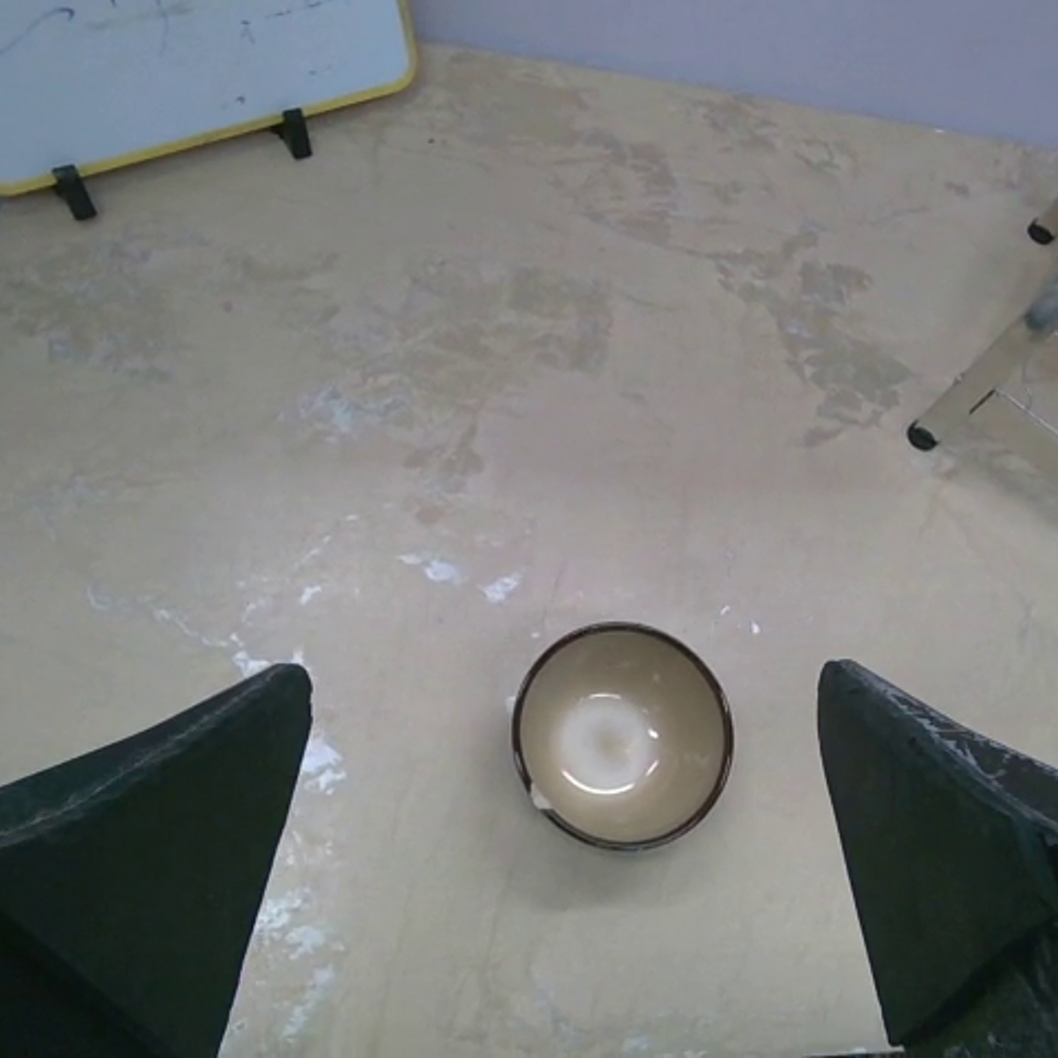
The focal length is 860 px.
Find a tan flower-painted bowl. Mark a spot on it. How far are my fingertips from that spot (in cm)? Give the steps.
Where the fingertips would meet: at (562, 681), depth: about 14.8 cm
Tan flower-painted bowl: at (622, 717), depth: about 48.5 cm
Forward = object depth - fingertip depth = 48.5 - 14.8 = 33.7 cm
Right of the fingertips: about 1.5 cm
Down from the fingertips: about 7.7 cm
Straight-line distance = sqrt(forward^2 + right^2 + down^2) = sqrt(33.7^2 + 1.5^2 + 7.7^2) = 34.6 cm
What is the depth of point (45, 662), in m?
0.438
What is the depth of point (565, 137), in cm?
65.6
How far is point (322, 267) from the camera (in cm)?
56.6
